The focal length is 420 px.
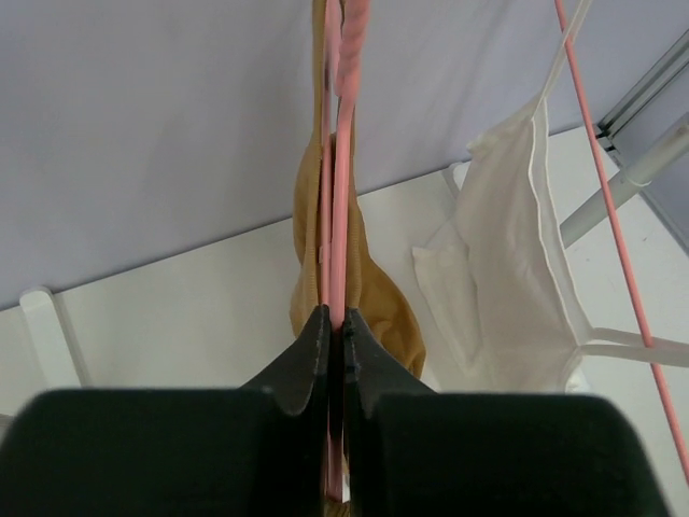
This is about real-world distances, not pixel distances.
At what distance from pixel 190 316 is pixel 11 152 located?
0.828 ft

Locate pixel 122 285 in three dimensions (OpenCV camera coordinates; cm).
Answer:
(-27.2, 2.9, 50.7)

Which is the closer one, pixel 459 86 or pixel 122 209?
pixel 122 209

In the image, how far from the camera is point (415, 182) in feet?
2.05

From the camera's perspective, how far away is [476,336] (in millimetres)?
525

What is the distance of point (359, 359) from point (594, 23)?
0.56 metres

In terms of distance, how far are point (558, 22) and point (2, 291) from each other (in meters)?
0.67

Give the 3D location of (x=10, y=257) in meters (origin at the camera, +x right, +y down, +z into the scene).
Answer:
(-0.329, -0.004, 0.407)

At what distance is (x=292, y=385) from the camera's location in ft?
0.26

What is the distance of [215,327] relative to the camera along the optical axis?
501 millimetres

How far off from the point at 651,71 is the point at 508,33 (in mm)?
382

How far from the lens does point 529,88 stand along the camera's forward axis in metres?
0.54

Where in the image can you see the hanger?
(342, 163)

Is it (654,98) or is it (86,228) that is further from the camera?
(654,98)

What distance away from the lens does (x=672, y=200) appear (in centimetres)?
69.0

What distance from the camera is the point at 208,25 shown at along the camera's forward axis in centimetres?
28.3

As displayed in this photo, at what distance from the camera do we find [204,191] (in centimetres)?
44.3

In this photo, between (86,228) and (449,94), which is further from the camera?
(449,94)
